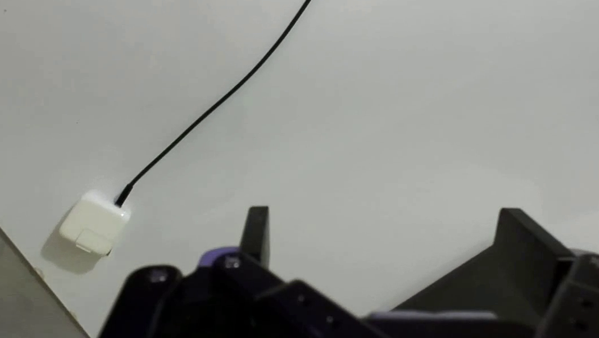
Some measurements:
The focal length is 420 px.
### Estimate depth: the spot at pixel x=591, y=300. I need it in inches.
3.6

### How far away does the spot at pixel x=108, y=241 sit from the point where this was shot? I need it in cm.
37.4

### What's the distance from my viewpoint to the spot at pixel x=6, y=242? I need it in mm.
381

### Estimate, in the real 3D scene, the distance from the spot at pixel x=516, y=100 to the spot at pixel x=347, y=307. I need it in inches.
12.3

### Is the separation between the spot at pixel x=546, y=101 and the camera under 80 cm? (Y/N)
Y.

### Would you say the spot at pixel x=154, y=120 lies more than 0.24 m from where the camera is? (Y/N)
Y.

